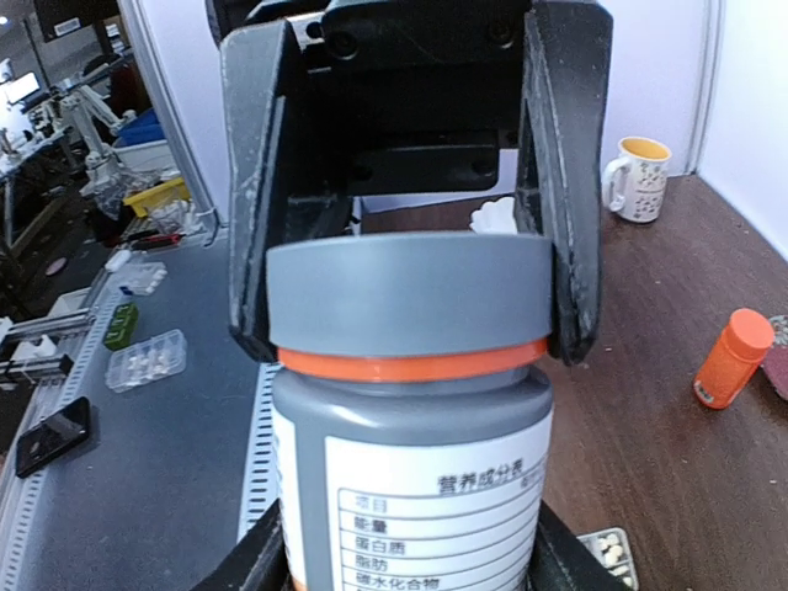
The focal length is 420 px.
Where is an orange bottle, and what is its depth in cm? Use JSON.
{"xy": [733, 357], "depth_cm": 30.9}
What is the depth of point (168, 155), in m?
0.810
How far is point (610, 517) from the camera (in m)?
0.307
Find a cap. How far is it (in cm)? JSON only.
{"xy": [409, 297], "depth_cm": 5.3}
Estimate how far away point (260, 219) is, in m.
0.076
